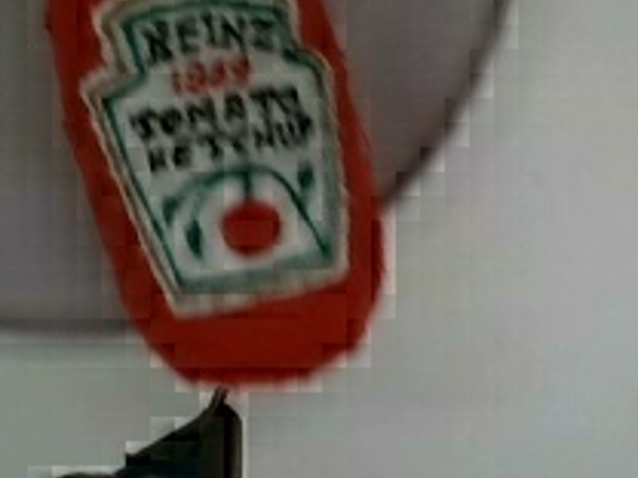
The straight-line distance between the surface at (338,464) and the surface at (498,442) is 43 mm.
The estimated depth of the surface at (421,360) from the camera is 261 mm.
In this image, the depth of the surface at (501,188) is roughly 269 mm.
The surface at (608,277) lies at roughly 264 mm from the camera.
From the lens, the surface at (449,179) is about 271 mm away.
